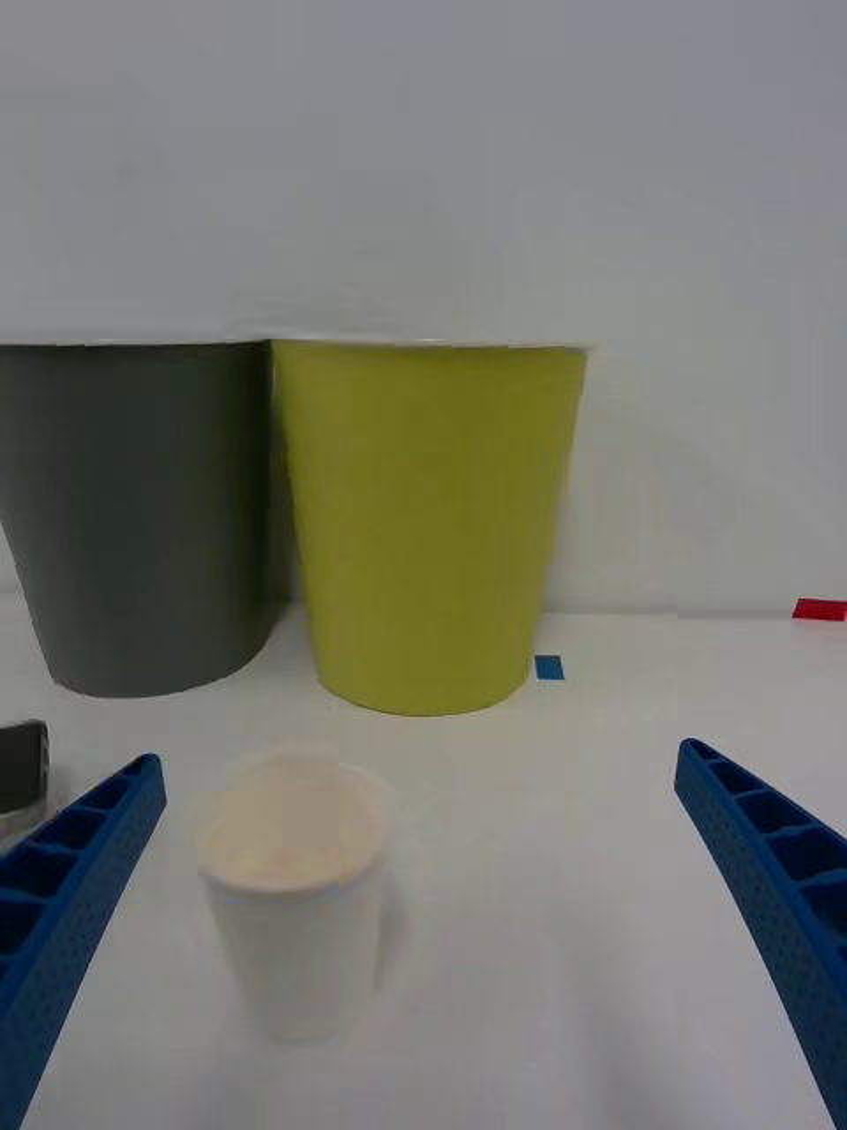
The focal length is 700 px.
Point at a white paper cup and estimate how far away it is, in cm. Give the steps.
Location: (325, 940)
Edges: (209, 897), (382, 897)
Apparent size = 382 − 209 = 173 px
Physical size ≈ 5.5 cm
Depth = focal length × physical size / apparent size = 700 × 5.5 / 173 = 22.3 cm
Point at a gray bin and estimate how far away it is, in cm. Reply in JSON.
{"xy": [133, 519], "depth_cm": 41.2}
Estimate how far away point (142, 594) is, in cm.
43.4
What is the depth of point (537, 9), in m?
0.447
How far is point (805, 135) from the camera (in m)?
0.459
